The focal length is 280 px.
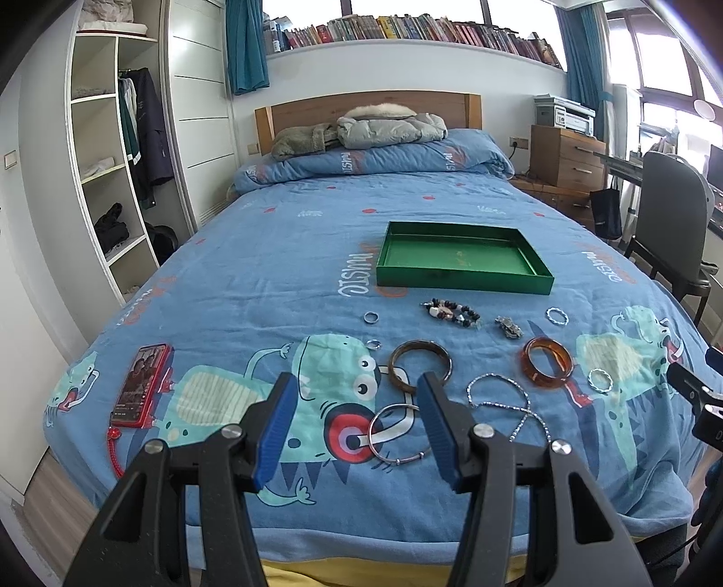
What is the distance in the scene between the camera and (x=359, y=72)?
139.2 centimetres

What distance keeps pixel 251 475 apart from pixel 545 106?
91.32 inches

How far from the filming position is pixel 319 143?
1268 millimetres

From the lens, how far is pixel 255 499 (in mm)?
205

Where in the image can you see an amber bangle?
[547,361]

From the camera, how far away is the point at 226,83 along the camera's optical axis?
4.513ft

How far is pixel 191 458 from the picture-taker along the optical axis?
0.215ft

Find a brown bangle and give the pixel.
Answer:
(420, 363)

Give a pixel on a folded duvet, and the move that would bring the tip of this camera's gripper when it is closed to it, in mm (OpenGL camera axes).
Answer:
[375,158], offset (89, 784, -1153)

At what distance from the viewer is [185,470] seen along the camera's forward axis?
0.061 metres

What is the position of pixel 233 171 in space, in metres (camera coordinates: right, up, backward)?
(-0.908, 0.971, -1.713)

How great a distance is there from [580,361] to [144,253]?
1597mm

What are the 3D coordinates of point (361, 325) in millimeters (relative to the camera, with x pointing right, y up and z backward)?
(5, -29, -378)

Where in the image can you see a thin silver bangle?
(397,433)

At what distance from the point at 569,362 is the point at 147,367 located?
0.613 metres

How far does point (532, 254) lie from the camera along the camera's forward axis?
0.459 metres

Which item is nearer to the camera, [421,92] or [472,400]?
[472,400]

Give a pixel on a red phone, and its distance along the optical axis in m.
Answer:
(140,384), 0.318 m

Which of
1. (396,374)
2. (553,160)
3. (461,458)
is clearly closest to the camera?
(461,458)

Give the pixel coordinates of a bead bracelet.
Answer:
[452,312]

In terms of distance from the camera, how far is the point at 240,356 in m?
0.351

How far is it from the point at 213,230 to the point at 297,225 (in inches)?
14.23

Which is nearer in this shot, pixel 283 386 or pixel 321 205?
pixel 283 386
